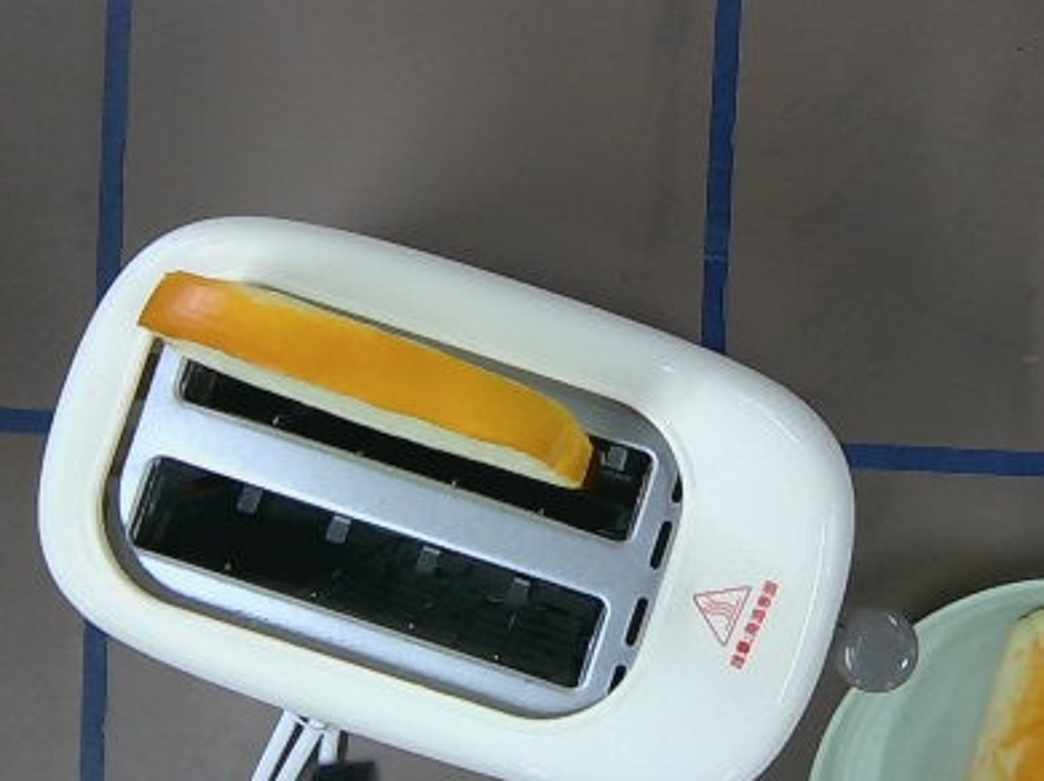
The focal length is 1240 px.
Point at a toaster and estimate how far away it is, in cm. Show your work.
Position in the image: (614, 640)
Endpoints: (64, 383), (831, 639)
Apparent size = sqrt((831 - 64)^2 + (639 - 383)^2) = 809 px
Physical size ≈ 22.2 cm
Depth = focal length * physical size / apparent size = 1240 * 22.2 / 809 = 34.0 cm
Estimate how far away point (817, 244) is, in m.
0.50
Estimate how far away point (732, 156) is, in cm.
49.7
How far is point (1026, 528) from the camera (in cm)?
50.0
